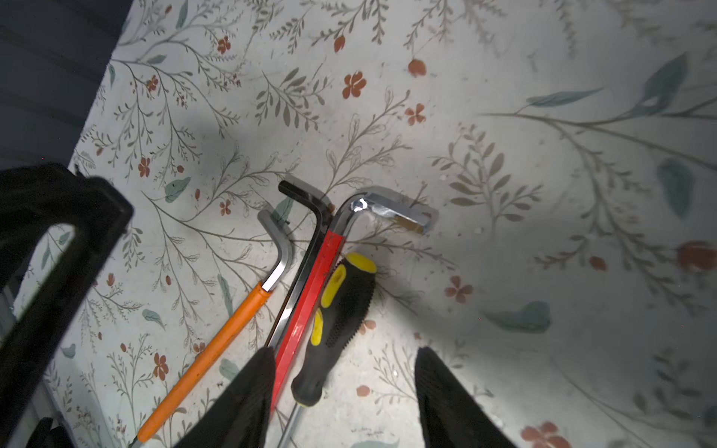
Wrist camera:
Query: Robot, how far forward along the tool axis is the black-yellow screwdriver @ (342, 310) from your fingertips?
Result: Roughly 3.1cm ahead of the tips.
